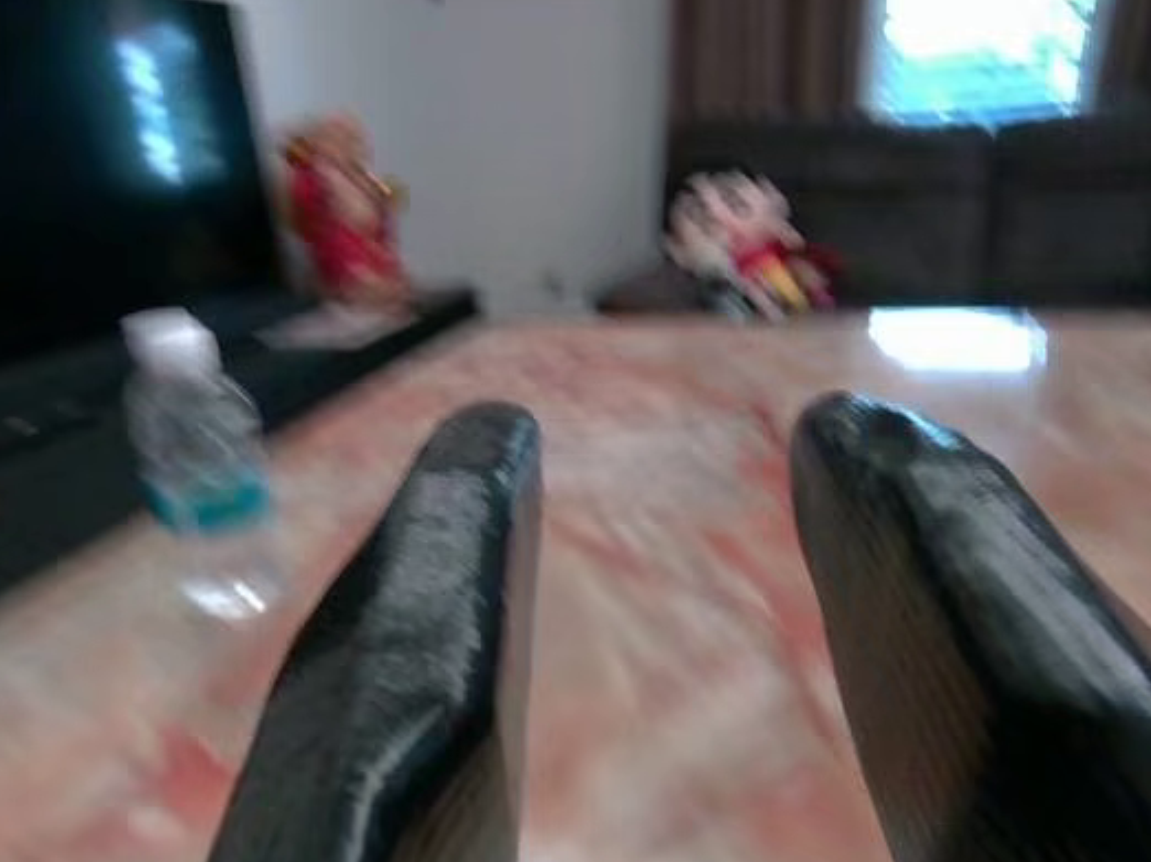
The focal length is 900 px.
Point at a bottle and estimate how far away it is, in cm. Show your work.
Pixel: (195, 428)
Edge pixels: (176, 310), (226, 621)
Apparent size = sqrt((226 - 176)**2 + (621 - 310)**2) = 315 px
True size ~ 14.8 cm
Distance = focal length * true size / apparent size = 900 * 14.8 / 315 = 42.3 cm
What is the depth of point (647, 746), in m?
0.328
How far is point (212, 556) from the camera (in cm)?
41.8
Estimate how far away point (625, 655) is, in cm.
38.0
